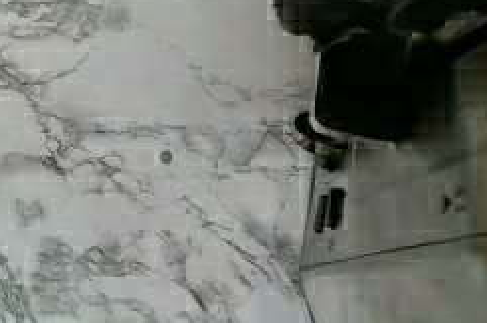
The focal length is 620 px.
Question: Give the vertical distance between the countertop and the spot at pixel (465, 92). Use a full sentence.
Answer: Measured up from the countertop, the spot at pixel (465, 92) is at 14.3 cm.

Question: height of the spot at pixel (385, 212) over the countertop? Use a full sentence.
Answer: The spot at pixel (385, 212) is 10.3 cm above the countertop.

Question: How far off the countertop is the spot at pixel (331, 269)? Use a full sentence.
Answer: Relative to the countertop, the height of the spot at pixel (331, 269) is 6.1 cm.

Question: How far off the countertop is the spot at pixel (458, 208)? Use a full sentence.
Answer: Relative to the countertop, the height of the spot at pixel (458, 208) is 14.2 cm.

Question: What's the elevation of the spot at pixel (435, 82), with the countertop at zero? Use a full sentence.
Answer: The spot at pixel (435, 82) is 13.1 cm above the countertop.

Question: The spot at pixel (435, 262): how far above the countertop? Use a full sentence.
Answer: The spot at pixel (435, 262) is 13.0 cm above the countertop.

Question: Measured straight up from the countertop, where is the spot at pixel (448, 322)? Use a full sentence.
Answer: Relative to the countertop, the height of the spot at pixel (448, 322) is 12.8 cm.

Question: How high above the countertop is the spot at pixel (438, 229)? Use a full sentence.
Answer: Measured up from the countertop, the spot at pixel (438, 229) is at 13.3 cm.

